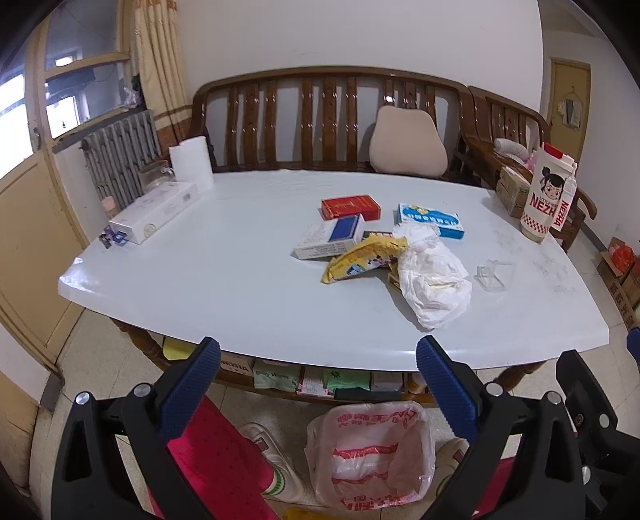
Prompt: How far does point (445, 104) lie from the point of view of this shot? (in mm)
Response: It's about 1042 mm away.

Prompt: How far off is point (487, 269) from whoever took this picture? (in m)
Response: Close to 0.295 m.

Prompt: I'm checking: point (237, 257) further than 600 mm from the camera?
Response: No

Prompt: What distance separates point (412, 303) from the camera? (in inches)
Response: Point (412, 303) sits about 9.2 in away.

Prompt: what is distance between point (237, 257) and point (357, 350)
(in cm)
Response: Straight line: 20.7 cm.

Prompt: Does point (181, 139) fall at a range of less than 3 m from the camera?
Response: Yes

